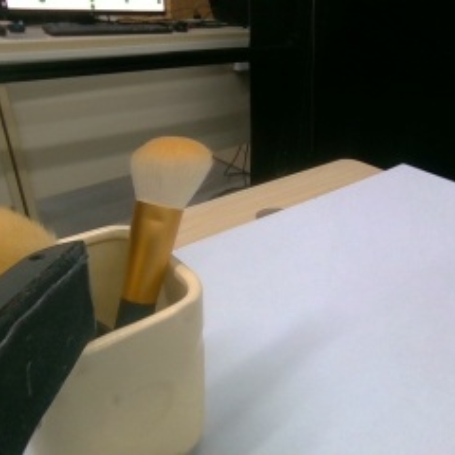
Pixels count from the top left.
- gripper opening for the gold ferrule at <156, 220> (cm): 1.8
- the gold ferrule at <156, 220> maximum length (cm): 4.4
